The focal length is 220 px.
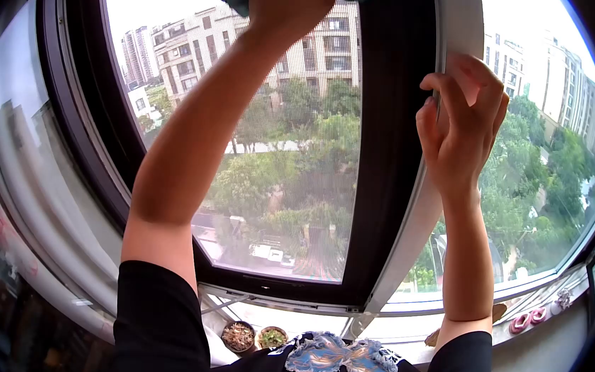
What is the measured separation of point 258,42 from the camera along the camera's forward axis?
0.18m

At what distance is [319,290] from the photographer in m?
0.58

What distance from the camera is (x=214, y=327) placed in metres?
0.77

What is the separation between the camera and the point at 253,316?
106.6 cm

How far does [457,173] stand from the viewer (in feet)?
0.56

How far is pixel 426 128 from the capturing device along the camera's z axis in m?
0.18

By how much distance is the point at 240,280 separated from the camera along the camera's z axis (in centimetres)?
68.1

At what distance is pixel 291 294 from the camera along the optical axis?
23.82 inches
